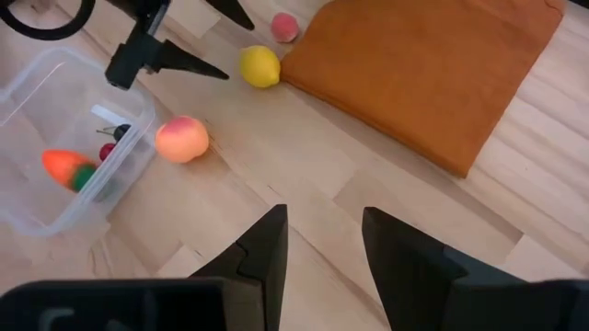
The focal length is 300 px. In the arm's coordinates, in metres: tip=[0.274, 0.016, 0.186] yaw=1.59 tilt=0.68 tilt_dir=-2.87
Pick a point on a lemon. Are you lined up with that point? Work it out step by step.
Lemon: pixel (259, 63)
Spot straight below the gripper: (344, 245)
Offset right in the image ~ -0.079 m
Offset up in the image ~ 0.189 m
Image right, in the arm's axes = (cos(yaw), sin(yaw)) = (cos(1.59), sin(1.59)) = (-0.019, 1.000)
Image up, in the arm's axes = (-sin(yaw), cos(yaw)) = (-1.000, -0.019)
Move = offset right * image right + offset up * image up = -0.079 * (-0.019, 1.000) + 0.189 * (-1.000, -0.019) = (-0.187, -0.083) m
New position = tip + move = (0.274, 0.016) + (-0.187, -0.083) = (0.087, -0.067) m
Length of the move = sqrt((-0.187)**2 + (-0.083)**2) = 0.205 m
Lined up (within 0.02 m)? 0.205 >= 0.02, so no
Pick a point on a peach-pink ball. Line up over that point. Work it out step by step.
Peach-pink ball: pixel (180, 136)
Spot straight below the gripper: (344, 245)
Offset right in the image ~ -0.157 m
Offset up in the image ~ 0.106 m
Image right, in the arm's axes = (cos(yaw), sin(yaw)) = (cos(1.59), sin(1.59)) = (-0.019, 1.000)
Image up, in the arm's axes = (-sin(yaw), cos(yaw)) = (-1.000, -0.019)
Move = offset right * image right + offset up * image up = -0.157 * (-0.019, 1.000) + 0.106 * (-1.000, -0.019) = (-0.103, -0.159) m
New position = tip + move = (0.274, 0.016) + (-0.103, -0.159) = (0.171, -0.143) m
Length of the move = sqrt((-0.103)**2 + (-0.159)**2) = 0.189 m
Lined up before moving (within 0.02 m)? 0.189 >= 0.02, so no
